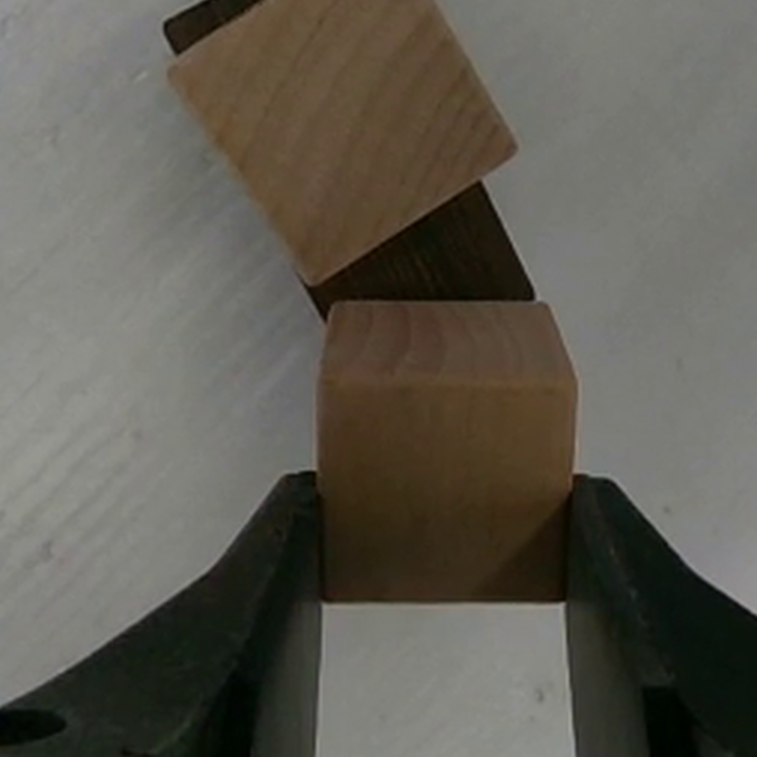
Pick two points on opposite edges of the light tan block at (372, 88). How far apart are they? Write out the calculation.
True size ≈ 2.9 cm
Endpoints: (239, 175), (454, 36)
Apparent size = √((454 − 239)² + (175 − 36)²) = 256 px
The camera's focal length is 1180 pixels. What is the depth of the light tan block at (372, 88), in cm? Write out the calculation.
Distance = focal length × true size / apparent size = 1180 × 2.9 / 256 = 13.4 cm
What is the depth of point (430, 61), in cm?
13.2
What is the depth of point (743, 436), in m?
0.217
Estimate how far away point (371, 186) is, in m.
0.134
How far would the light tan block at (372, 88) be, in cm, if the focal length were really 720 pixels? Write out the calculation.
Distance = focal length × true size / apparent size = 720 × 2.9 / 256 = 8.2 cm
